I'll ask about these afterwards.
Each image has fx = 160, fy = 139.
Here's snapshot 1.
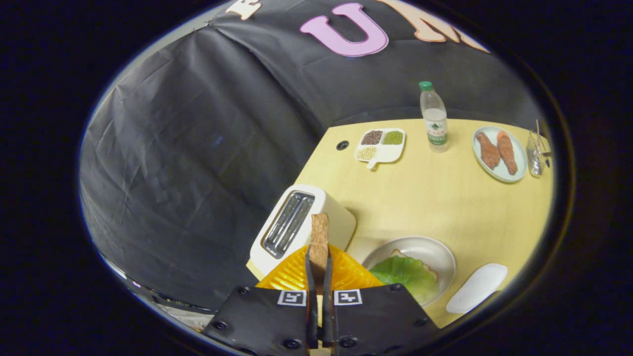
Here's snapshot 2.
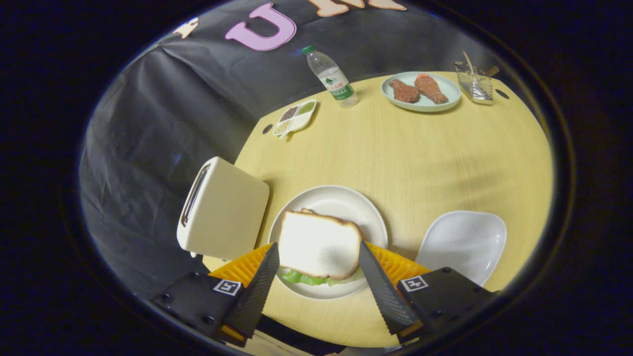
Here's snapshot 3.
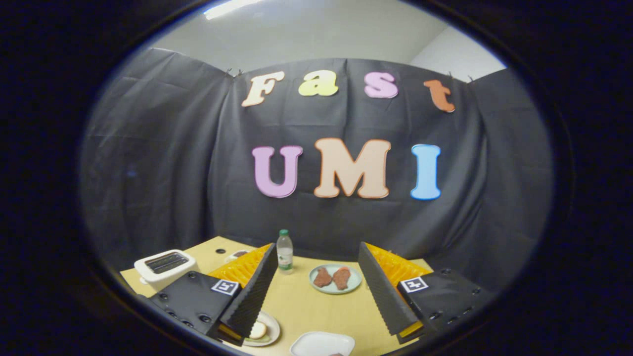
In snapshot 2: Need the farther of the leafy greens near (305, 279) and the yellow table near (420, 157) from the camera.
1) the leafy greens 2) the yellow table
2)
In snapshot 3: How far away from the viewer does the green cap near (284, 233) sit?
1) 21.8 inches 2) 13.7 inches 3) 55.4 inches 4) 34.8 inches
1)
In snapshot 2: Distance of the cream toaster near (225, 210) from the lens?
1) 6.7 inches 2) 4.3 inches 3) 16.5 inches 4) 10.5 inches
4)
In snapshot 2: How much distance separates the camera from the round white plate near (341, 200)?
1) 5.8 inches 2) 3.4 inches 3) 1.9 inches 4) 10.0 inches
4)
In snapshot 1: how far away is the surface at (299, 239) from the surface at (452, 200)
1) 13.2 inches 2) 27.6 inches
1)
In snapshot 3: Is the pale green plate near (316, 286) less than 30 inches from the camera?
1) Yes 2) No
1)
